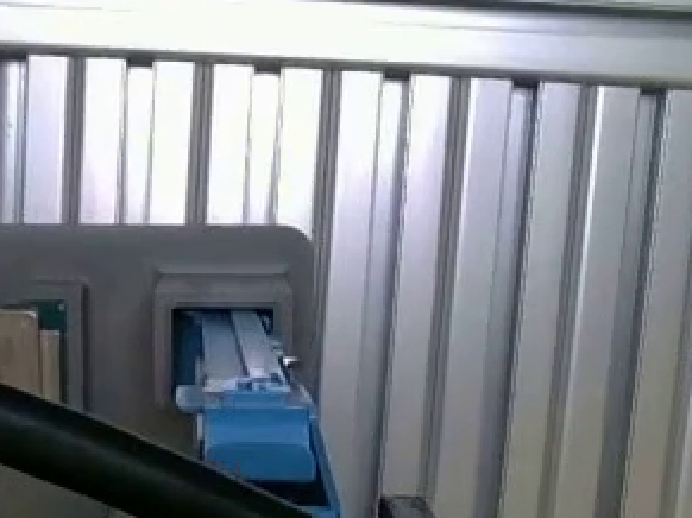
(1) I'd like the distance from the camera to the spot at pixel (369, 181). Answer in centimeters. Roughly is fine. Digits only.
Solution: 30
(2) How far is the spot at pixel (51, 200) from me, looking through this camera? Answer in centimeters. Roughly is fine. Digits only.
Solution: 28
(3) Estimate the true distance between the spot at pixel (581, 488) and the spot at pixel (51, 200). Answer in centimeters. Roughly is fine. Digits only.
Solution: 19
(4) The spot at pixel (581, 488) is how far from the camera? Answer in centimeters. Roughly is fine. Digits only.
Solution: 32
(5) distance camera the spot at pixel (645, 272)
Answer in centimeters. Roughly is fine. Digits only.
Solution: 32
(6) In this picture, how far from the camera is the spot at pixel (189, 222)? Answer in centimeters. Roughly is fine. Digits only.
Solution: 29
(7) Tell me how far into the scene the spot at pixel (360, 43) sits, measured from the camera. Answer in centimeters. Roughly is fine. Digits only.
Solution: 30
